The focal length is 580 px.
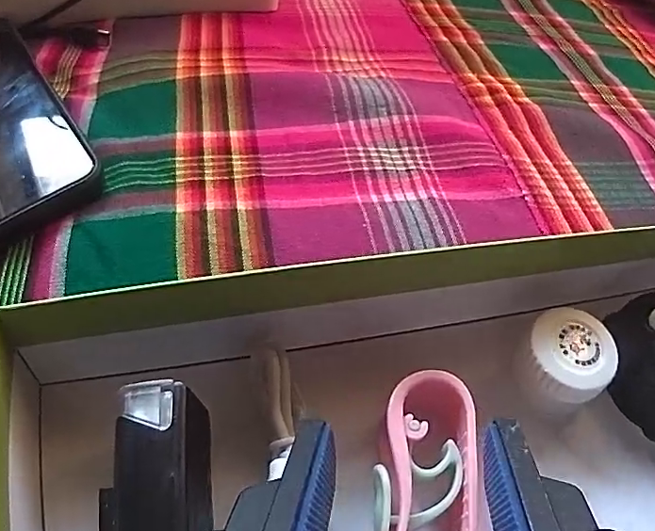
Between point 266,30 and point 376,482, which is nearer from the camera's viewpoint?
point 376,482

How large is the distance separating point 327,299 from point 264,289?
0.017m

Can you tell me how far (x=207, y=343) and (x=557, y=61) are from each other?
249mm

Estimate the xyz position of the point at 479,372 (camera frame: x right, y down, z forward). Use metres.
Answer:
(0.043, 0.030, 0.158)

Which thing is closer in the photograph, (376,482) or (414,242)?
(376,482)

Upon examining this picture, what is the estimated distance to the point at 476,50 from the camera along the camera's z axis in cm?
28.2

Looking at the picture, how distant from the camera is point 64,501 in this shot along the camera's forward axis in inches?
4.96

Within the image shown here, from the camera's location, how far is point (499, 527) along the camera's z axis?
0.305ft

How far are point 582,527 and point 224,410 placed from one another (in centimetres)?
9.5

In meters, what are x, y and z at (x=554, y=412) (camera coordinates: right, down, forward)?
(0.064, 0.042, 0.151)

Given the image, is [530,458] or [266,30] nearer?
[530,458]

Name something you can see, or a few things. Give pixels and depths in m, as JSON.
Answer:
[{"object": "pink clip", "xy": [428, 477], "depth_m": 0.123}]

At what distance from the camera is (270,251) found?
18.0cm

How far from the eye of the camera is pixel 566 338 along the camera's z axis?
0.146m

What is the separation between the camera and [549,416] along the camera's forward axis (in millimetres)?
150

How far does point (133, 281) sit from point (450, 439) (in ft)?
0.335

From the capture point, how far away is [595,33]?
0.324m

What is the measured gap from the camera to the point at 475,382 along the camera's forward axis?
156mm
